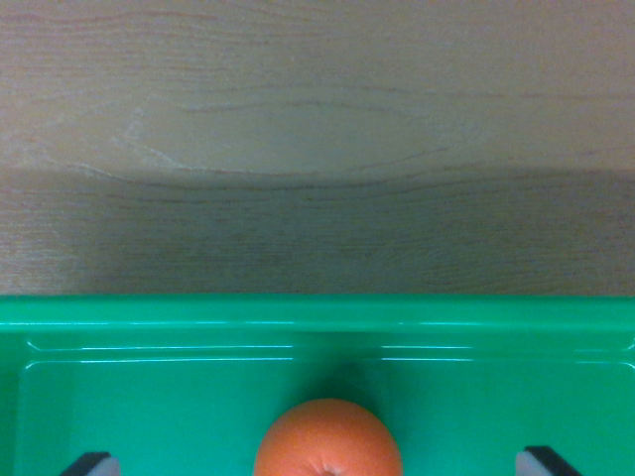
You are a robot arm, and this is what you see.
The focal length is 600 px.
Camera-to-surface at (507, 66) range?
A: 35.7 cm
B: 17.2 cm
C: 74.2 cm
A
Where along the depth axis is the pale wood-grain laminate table at (317, 129), counting from the camera?
A: 35.4 cm
B: 17.8 cm
A
Given 38 cm, is the bright green plastic tray at (317, 313) nearer the camera than that?
A: No
B: Yes
B
is the surface at (412, 209) behind the round orange fruit at (328, 438) depth-wise
A: Yes
B: No
A
Could you estimate how far the surface at (118, 397) is from the camera?
A: 56.2 cm
B: 33.8 cm
B
Need depth of the surface at (256, 207) from the camera.
A: 23.9 cm
B: 35.2 cm
B
